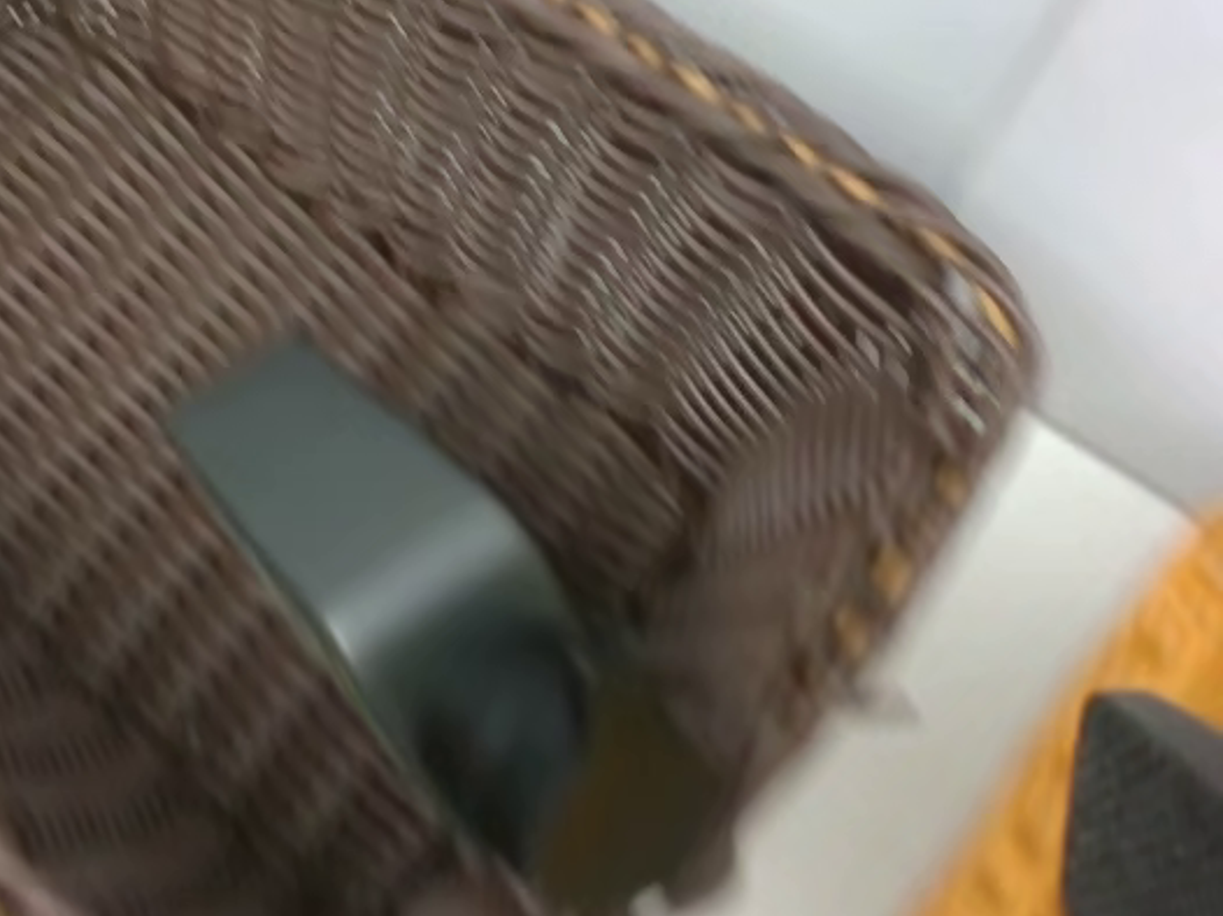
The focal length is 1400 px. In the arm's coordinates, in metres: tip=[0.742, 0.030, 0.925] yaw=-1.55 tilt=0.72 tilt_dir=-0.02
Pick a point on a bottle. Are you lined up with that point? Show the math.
Bottle: at (410, 617)
Spot straight below the gripper: (471, 841)
Gap right in the image ≈ -0.012 m
Gap up in the image ≈ 0.030 m
Image right, in the arm's axes = (cos(yaw), sin(yaw)) = (cos(-1.55), sin(-1.55)) = (0.021, -1.000)
Image up, in the arm's axes = (-sin(yaw), cos(yaw)) = (1.000, 0.021)
Move = gap right × image right + gap up × image up = -0.012 × (0.021, -1.000) + 0.030 × (1.000, 0.021) = (0.030, 0.013) m
New position = tip + move = (0.742, 0.030) + (0.030, 0.013) = (0.772, 0.043) m
Length of the move = √(0.030² + 0.013²) = 0.033 m
Lined up (within 0.02 m)? 0.033 ≥ 0.02, so no
